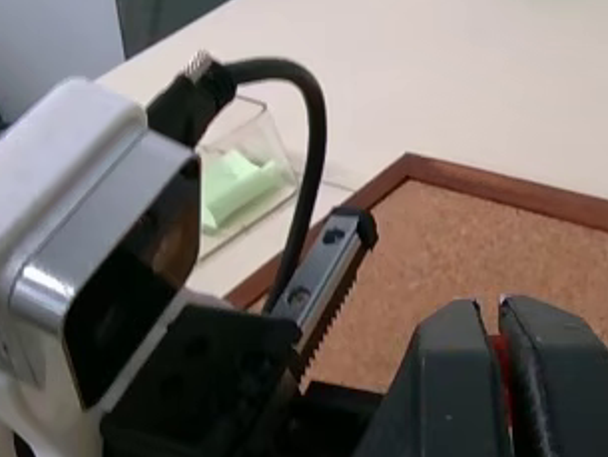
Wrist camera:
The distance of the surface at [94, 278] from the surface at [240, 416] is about 5 centimeters.
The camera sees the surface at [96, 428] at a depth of 16 centimeters.
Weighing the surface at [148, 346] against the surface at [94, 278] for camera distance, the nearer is the surface at [94, 278].
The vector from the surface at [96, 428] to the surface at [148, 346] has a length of 2 centimeters.
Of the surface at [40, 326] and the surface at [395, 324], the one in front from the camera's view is the surface at [40, 326].
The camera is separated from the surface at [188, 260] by 17 centimeters.
